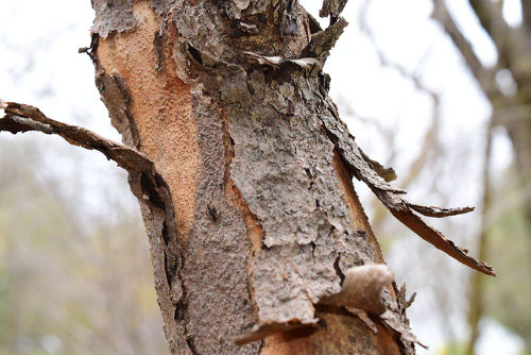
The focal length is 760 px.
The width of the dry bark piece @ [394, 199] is 1.2 cm.
